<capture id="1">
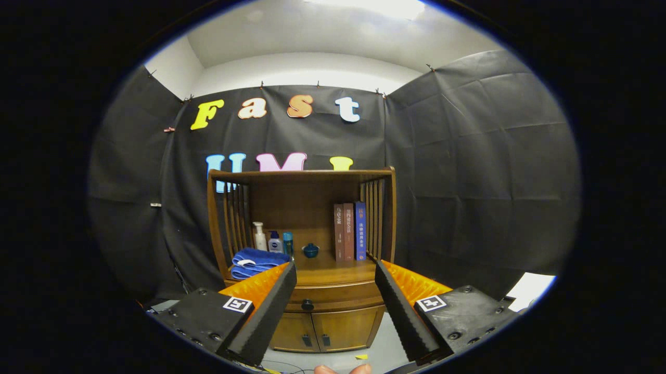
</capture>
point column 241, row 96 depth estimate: 107.7 centimetres
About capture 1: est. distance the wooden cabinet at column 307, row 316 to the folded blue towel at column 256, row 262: 28.9 centimetres
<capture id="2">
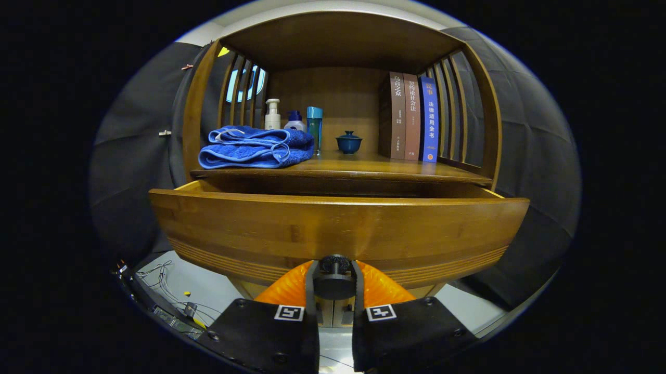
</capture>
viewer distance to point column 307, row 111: 36.8 centimetres
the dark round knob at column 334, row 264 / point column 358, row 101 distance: 53.9 centimetres
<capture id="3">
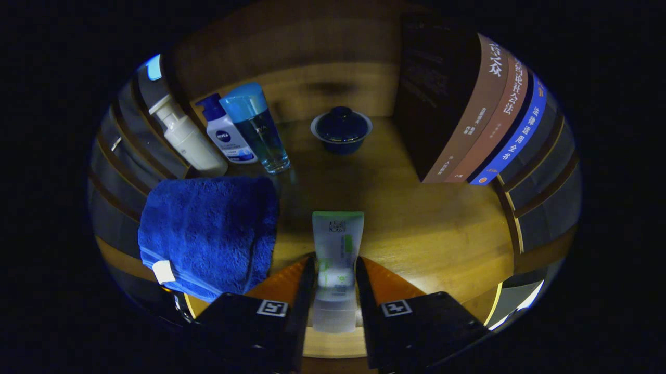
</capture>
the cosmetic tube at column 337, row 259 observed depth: 14.0 centimetres
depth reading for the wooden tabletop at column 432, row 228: 16.9 centimetres
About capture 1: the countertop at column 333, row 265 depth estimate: 59.6 centimetres
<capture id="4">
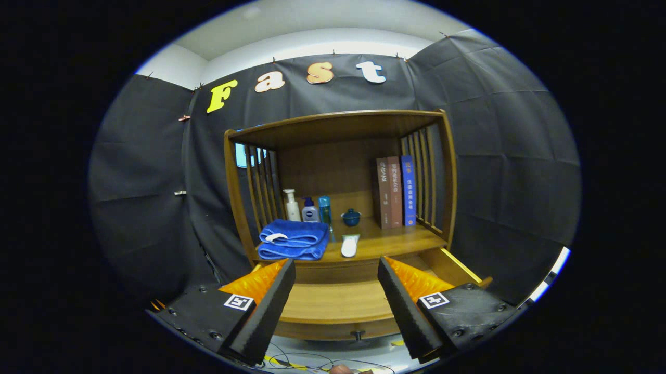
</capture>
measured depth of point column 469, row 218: 75.5 centimetres
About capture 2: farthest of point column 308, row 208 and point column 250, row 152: Point column 250, row 152
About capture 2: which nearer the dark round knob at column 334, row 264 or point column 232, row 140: The dark round knob at column 334, row 264
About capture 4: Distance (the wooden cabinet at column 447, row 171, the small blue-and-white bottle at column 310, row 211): 46.3 centimetres
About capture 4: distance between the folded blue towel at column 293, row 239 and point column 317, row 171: 36.3 centimetres
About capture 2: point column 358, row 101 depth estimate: 47.1 centimetres
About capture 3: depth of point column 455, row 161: 15.5 centimetres
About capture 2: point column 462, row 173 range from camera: 23.9 centimetres
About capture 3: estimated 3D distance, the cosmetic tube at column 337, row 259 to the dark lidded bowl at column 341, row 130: 15.3 centimetres
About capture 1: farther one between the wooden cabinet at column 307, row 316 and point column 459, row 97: Point column 459, row 97
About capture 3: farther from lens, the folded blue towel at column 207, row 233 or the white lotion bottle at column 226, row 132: The white lotion bottle
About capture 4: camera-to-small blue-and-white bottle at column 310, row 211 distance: 60.4 centimetres
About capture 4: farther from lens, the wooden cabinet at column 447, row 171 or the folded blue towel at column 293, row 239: The folded blue towel
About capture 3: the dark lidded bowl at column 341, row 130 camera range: 17.9 centimetres
